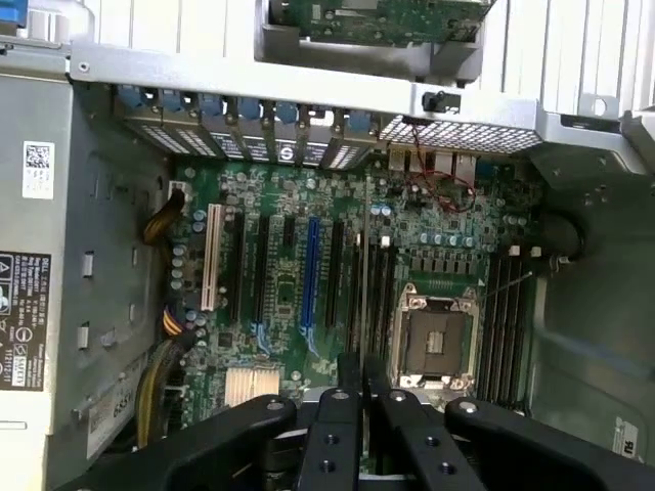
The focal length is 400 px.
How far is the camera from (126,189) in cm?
25.5

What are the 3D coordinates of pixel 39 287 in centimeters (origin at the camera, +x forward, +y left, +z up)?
(18.7, 13.5, -1.8)

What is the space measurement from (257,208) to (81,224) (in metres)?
0.154

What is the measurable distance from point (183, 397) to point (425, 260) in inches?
9.30

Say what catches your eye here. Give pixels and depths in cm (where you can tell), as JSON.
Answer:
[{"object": "CPU socket", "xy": [435, 343], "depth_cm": 35.8}, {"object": "ram", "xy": [365, 266]}]

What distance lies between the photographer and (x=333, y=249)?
1.125 feet

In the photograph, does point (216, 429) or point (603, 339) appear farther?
point (603, 339)

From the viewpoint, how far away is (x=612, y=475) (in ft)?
0.245

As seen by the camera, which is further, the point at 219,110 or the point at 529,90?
the point at 529,90

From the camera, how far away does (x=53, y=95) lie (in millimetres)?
183

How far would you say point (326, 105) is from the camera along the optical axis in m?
0.194

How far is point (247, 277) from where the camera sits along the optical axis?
0.341 meters

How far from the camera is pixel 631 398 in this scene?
10.45 inches

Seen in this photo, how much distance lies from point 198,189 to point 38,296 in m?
0.167

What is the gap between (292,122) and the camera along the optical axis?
22.9 centimetres

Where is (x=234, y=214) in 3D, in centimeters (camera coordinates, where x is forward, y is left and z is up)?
(33.4, 7.6, 3.0)

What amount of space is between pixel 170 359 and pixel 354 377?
178 millimetres

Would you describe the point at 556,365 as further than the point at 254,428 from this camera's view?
Yes
